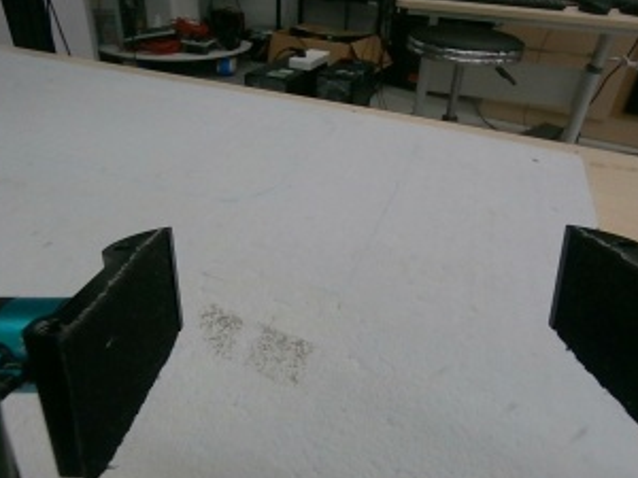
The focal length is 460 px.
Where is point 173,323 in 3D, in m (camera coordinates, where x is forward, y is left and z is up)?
(0.096, 0.030, -0.018)

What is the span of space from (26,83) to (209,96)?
7.22 inches

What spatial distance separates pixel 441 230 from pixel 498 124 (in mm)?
2267

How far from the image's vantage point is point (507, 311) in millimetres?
209

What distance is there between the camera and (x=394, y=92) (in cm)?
262.5

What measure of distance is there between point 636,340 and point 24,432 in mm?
161

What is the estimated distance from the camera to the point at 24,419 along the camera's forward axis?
144 millimetres

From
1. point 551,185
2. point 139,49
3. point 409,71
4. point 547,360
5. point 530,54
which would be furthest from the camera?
point 139,49

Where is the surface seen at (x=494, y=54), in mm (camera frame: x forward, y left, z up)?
(1160, -443, 468)

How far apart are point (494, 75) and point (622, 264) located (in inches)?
93.59

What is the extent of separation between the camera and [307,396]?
0.164m

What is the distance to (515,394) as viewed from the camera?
0.170 meters

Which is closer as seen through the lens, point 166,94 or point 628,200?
point 628,200

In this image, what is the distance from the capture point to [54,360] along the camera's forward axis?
0.061m

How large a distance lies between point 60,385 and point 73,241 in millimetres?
196

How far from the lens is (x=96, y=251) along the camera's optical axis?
0.750 ft

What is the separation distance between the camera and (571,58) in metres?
2.018

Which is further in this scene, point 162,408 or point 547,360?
point 547,360

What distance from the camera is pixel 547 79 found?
2109 millimetres

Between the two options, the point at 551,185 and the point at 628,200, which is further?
the point at 628,200

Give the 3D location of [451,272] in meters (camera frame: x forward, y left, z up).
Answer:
(0.230, -0.066, -0.017)

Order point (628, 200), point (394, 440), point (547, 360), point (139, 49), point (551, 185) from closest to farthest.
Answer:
point (394, 440) < point (547, 360) < point (551, 185) < point (628, 200) < point (139, 49)

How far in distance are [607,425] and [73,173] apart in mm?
313
